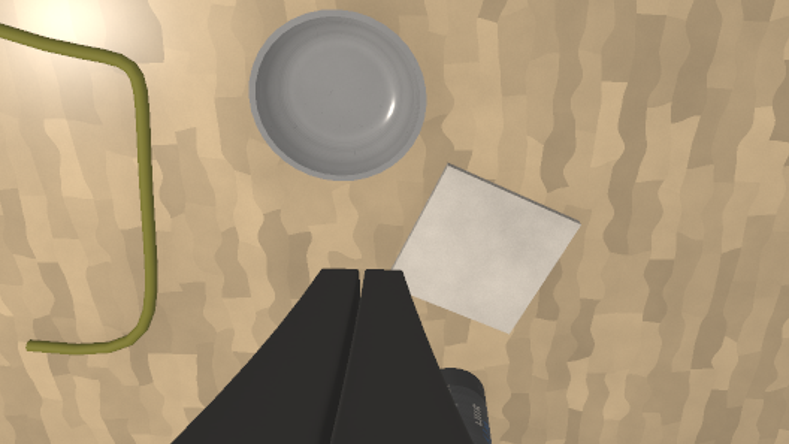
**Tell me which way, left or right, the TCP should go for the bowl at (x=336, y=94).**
left

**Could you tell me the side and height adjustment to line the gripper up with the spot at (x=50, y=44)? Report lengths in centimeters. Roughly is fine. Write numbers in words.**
sixteen centimetres left; one centimetre up

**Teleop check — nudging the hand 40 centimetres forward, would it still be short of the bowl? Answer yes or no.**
no

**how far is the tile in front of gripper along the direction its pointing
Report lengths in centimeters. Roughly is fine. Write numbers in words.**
nineteen centimetres

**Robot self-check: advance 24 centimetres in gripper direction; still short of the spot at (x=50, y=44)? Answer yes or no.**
no

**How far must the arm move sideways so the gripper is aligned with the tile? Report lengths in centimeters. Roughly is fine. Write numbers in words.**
four centimetres right

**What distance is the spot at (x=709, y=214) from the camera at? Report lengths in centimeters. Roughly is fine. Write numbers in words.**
thirty-three centimetres

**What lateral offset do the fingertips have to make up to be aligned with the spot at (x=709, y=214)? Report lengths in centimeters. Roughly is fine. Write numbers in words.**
sixteen centimetres right

